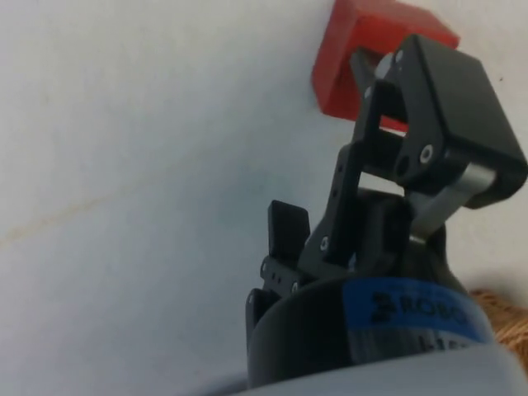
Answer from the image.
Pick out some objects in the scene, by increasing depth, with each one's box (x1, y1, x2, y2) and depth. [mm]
1. red block: [312, 0, 460, 120]; 217 mm
2. brown wicker basket: [471, 290, 528, 374]; 324 mm

